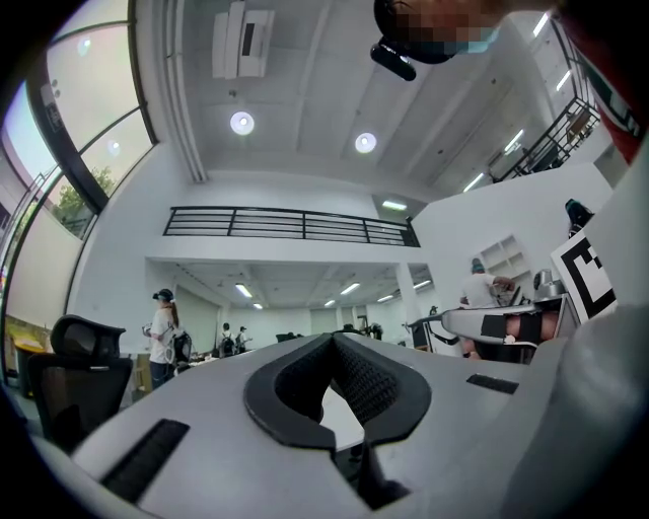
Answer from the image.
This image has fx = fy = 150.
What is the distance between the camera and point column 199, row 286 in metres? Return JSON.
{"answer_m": 3.74}
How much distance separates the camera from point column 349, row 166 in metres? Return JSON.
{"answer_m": 4.35}
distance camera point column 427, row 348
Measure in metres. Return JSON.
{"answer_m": 1.83}
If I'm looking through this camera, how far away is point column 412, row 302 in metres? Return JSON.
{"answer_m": 2.82}
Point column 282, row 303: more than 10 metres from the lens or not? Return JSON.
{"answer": false}
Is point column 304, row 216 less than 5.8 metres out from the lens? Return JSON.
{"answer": true}
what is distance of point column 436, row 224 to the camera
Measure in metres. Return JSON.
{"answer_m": 3.16}
